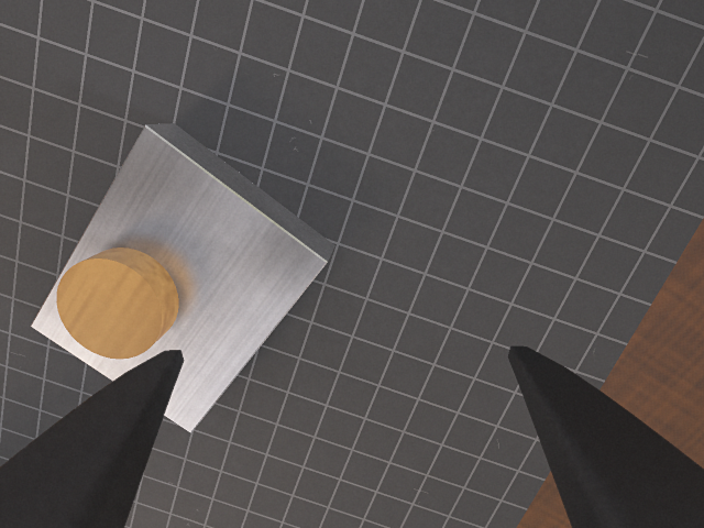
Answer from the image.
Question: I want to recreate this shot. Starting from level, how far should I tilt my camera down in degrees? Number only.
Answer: 71

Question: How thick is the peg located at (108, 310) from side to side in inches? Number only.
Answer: 1.3

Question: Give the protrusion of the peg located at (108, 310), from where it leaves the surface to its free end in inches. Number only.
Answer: 0.5

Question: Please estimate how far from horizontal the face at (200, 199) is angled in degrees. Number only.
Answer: 0

